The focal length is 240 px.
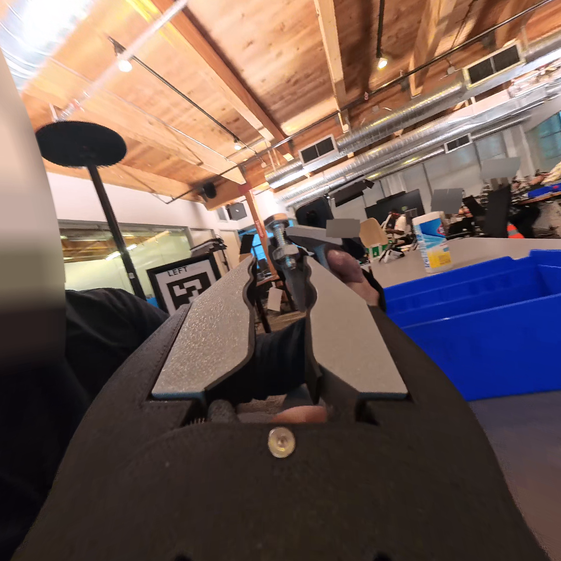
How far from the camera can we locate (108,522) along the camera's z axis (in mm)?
40

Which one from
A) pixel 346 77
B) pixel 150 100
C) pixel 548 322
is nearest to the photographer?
pixel 548 322

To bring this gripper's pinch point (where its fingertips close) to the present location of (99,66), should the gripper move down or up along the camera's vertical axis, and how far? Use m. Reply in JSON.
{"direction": "up", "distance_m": 2.062}

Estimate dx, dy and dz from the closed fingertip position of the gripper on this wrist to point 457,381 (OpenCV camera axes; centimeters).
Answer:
(19.2, 12.3, 10.1)

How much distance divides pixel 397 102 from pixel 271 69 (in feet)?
8.939

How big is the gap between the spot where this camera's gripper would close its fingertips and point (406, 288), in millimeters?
379

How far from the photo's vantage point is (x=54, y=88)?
2269 mm

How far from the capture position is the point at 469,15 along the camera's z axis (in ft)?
10.843

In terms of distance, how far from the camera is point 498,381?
0.247 meters

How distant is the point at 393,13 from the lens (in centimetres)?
285.7

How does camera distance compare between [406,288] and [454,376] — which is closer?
[454,376]

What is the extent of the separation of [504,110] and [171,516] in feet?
25.262

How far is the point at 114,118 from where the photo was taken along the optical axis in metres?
2.781

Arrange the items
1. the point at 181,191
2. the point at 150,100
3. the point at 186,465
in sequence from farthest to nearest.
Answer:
the point at 181,191 → the point at 150,100 → the point at 186,465

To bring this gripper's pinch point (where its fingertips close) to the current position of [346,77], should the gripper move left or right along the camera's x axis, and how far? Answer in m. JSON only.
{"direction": "right", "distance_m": 1.022}

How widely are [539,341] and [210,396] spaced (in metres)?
0.326

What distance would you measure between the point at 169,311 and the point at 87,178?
157.97 inches

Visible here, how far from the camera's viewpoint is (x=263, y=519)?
40 mm

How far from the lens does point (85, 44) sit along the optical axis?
6.796 feet

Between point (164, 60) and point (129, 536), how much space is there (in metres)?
3.594

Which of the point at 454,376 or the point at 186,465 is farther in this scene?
the point at 454,376

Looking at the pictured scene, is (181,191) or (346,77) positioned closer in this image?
(346,77)

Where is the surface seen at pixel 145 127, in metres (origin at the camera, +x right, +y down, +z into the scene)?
(-1.790, -2.031, 3.131)

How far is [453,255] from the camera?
3.414 ft

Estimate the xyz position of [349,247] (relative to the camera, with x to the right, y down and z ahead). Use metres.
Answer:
(0.064, -0.031, 0.216)

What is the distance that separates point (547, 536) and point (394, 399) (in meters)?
0.199

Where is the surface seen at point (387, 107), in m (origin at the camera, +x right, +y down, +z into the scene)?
(2.016, -3.277, 4.456)
